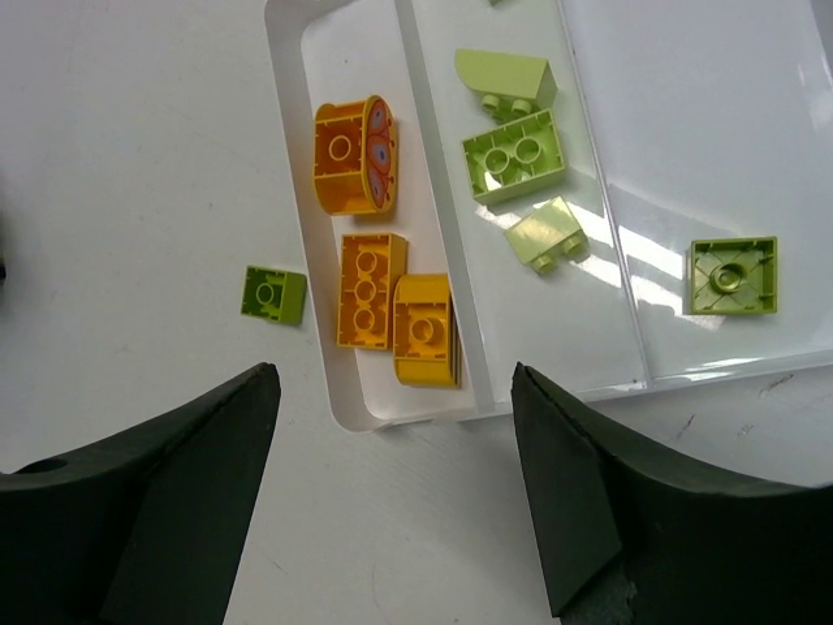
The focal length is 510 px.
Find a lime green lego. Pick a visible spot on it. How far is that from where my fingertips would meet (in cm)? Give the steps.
Where the fingertips would meet: at (395, 377), depth ~ 14.9 cm
Lime green lego: at (733, 272), depth ~ 22.0 cm
Ahead = object depth - fingertip depth = 22.0 - 14.9 = 7.1 cm
Right of the fingertips ~ 14.4 cm
Down from the fingertips ~ -3.7 cm
Distance = sqrt(ahead**2 + right**2 + down**2) = sqrt(7.1**2 + 14.4**2 + (-3.7)**2) = 16.5 cm
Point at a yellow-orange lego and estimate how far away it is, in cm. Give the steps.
Pixel: (374, 259)
Opposite edges: (369, 348), (375, 234)
Apparent span = sqrt((375 - 369)**2 + (348 - 234)**2) = 114 px
True span ~ 6.5 cm
Depth = focal length * true span / apparent span = 510 * 6.5 / 114 = 29.1 cm
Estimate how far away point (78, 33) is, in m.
0.42
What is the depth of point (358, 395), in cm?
30.7
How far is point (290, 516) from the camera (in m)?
0.33
